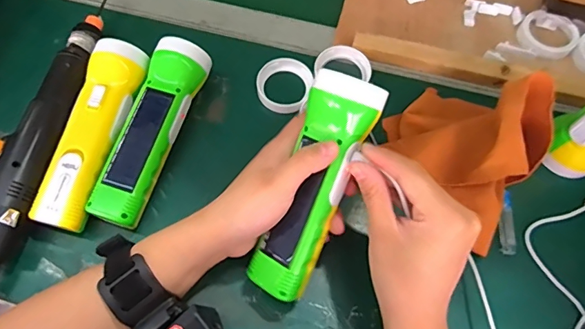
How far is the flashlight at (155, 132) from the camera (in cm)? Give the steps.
Edge pixels: (189, 41), (104, 221)
Physical size ~ 17.8 cm
Size in the image = sqrt((189 - 104)**2 + (221 - 41)**2) = 199 px
Focal length ~ 450 px
Depth = focal length * physical size / size in the image = 450 * 17.8 / 199 = 40.3 cm
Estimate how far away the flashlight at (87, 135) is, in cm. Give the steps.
Edge pixels: (125, 41), (52, 227)
Physical size ~ 17.8 cm
Size in the image = sqrt((125 - 52)**2 + (227 - 41)**2) = 200 px
Depth = focal length * physical size / size in the image = 450 * 17.8 / 200 = 40.0 cm
